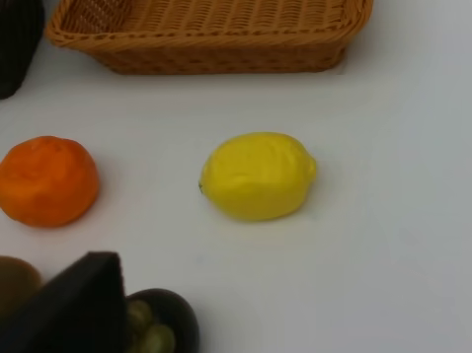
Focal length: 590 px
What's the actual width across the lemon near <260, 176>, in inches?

3.3

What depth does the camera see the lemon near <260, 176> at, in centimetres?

42.1

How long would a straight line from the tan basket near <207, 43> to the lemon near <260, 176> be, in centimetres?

14.0

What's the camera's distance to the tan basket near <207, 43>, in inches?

19.6

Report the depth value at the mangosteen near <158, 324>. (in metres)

0.352

